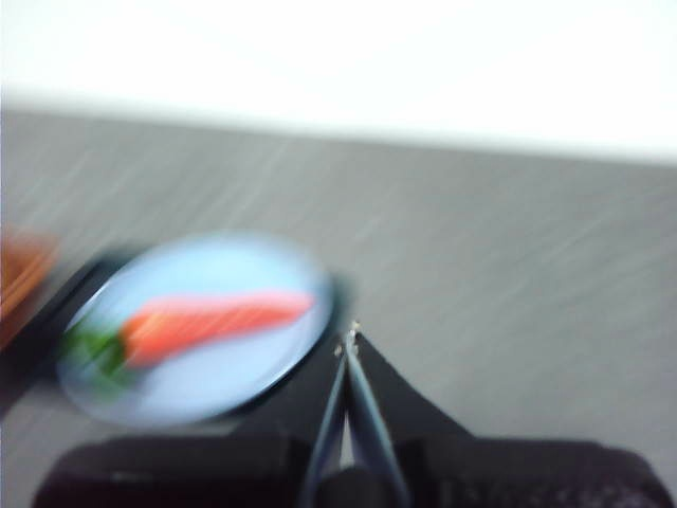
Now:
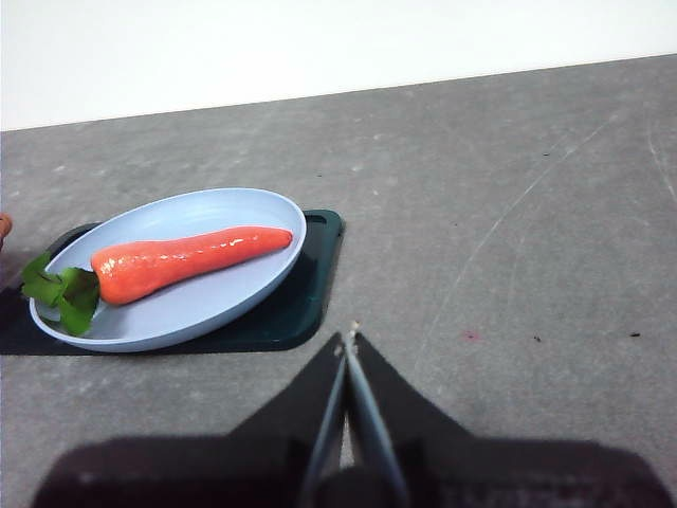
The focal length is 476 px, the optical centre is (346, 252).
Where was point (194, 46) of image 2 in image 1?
[219, 67]
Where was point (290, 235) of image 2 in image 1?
[305, 304]
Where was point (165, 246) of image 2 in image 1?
[191, 310]
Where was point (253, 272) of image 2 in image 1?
[268, 340]
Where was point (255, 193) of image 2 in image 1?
[274, 255]
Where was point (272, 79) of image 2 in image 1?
[290, 111]
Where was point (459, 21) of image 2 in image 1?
[474, 92]
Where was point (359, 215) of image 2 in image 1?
[364, 287]
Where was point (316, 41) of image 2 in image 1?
[338, 85]
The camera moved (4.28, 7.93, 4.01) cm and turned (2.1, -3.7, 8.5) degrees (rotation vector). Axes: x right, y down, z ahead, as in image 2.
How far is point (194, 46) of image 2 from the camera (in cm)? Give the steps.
Same point in image 1: (219, 67)
Lens distortion: small
With the camera's turn undone = (219, 67) rotated by (-2.1, 3.7, -8.5) degrees = (229, 107)
Disparity in y = 107 - 46 = 61 px
Pixels from centre = 107 - 252 = -145 px
Depth = (focal length * move down - pixels from centre * move ahead) / disparity = (476 * 7.93 - (-145) * 4.01) / 61 = (3774.68 - (-581.45)) / 61 = 4356.13 / 61 = 71.4 cm
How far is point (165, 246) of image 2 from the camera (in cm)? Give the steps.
Same point in image 1: (191, 310)
Lens distortion: small
With the camera's turn undone = (191, 310) rotated by (-2.1, 3.7, -8.5) degrees = (235, 346)
Disparity in y = 346 - 246 = 100 px
Pixels from centre = 346 - 252 = 94 px
Depth = (focal length * move down - pixels from centre * move ahead) / disparity = (476 * 7.93 - 94 * 4.01) / 100 = (3774.68 - 376.94) / 100 = 3397.74 / 100 = 34.0 cm
